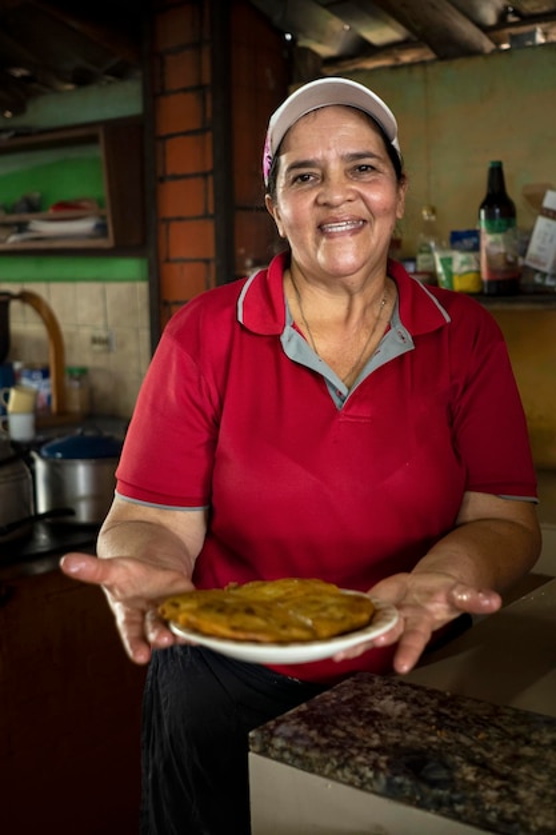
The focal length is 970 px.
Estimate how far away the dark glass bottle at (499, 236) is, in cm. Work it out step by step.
Edges: (495, 160), (501, 295)
True span ≈ 37.0 cm
Span in the image = √((501 - 495)² + (295 - 160)²) = 135 px
Depth = focal length · true span / span in the image = 970 · 37.0 / 135 = 265.9 cm
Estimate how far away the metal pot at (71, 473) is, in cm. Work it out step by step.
Edges: (81, 432), (81, 525)
True span ≈ 24.7 cm
Span in the image = 525 - 432 = 93 px
Depth = focal length · true span / span in the image = 970 · 24.7 / 93 = 257.6 cm
